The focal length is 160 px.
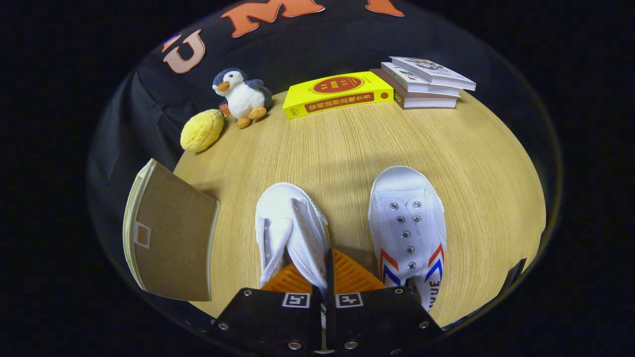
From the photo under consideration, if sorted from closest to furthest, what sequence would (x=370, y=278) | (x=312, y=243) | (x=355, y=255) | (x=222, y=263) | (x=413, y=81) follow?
(x=370, y=278)
(x=312, y=243)
(x=355, y=255)
(x=222, y=263)
(x=413, y=81)

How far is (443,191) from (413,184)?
7.7 cm

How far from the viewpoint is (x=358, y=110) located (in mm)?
316

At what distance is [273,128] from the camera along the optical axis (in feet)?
1.179

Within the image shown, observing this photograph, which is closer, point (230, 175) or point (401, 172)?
point (401, 172)

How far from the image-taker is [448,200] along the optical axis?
0.174 metres

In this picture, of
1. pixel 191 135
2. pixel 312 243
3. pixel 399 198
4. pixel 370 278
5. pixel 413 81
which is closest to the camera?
pixel 370 278

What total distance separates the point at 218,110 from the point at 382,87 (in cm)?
51.2

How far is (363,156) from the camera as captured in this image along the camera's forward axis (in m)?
0.247

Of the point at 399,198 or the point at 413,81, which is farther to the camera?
the point at 413,81

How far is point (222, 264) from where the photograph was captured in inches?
8.18

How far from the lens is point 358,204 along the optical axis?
0.210 meters

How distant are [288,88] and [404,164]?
0.590 m

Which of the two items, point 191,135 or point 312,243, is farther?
point 191,135

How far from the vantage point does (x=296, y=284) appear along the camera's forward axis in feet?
0.283

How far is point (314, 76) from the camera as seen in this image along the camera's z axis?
1.619ft

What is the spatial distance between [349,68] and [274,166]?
52.0 cm

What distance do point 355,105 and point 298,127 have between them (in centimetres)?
14.7

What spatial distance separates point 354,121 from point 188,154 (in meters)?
0.632

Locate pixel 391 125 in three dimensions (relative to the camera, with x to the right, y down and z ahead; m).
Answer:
(0.128, -0.127, 0.268)

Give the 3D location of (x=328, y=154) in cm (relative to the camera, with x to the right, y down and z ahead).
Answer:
(0.8, -5.9, 26.9)

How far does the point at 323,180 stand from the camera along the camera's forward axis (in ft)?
0.798

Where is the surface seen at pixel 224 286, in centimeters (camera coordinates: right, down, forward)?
(-16.8, 19.9, 18.4)
